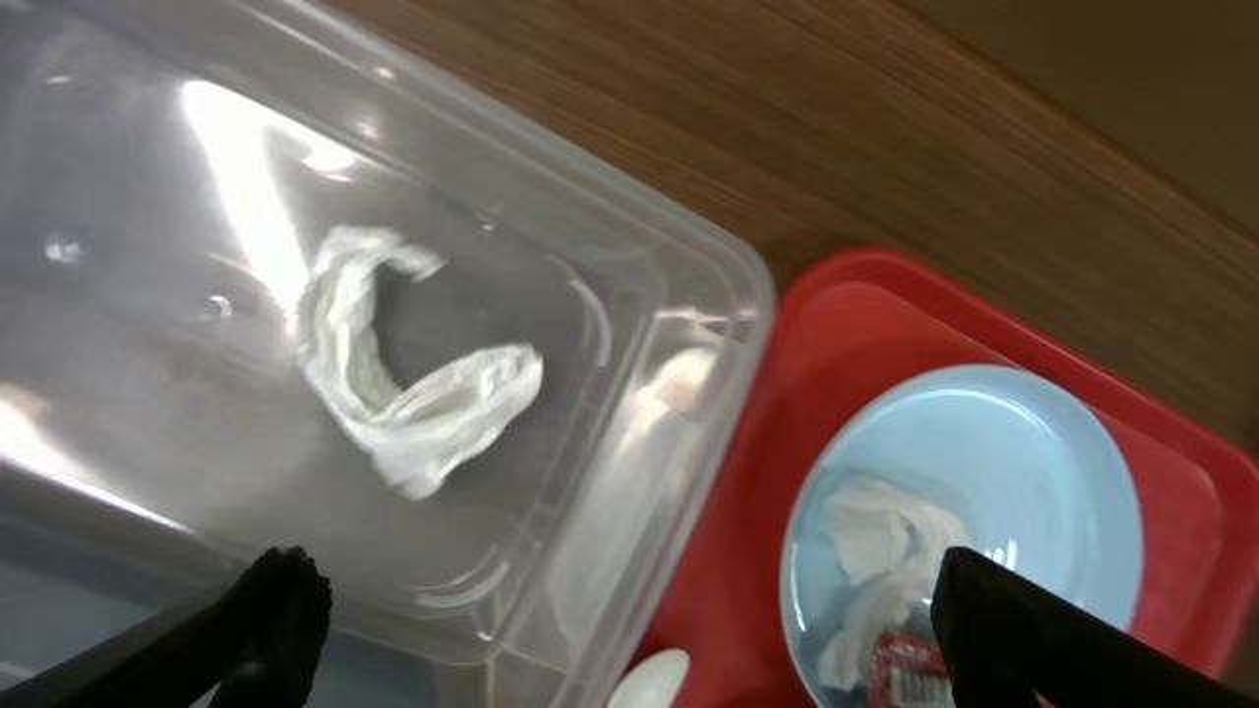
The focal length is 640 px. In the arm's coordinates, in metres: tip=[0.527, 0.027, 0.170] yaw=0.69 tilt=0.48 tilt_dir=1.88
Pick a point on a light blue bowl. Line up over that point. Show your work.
Light blue bowl: at (976, 435)
Spot straight below the gripper: (548, 430)
Error right in the image ≈ 0.199 m
Error up in the image ≈ -0.005 m
Image right, in the arm's axes = (cos(yaw), sin(yaw)) = (cos(0.69), sin(0.69)) = (0.771, 0.637)
Image up, in the arm's axes = (-sin(yaw), cos(yaw)) = (-0.637, 0.771)
Move = error right × image right + error up × image up = 0.199 × (0.771, 0.637) + (-0.005) × (-0.637, 0.771) = (0.157, 0.123) m
Goal = tip + move = (0.527, 0.027) + (0.157, 0.123) = (0.684, 0.150) m
Length of the move = √(0.157² + 0.123²) = 0.199 m
Lined up before moving (within 0.02 m)? 0.199 ≥ 0.02, so no
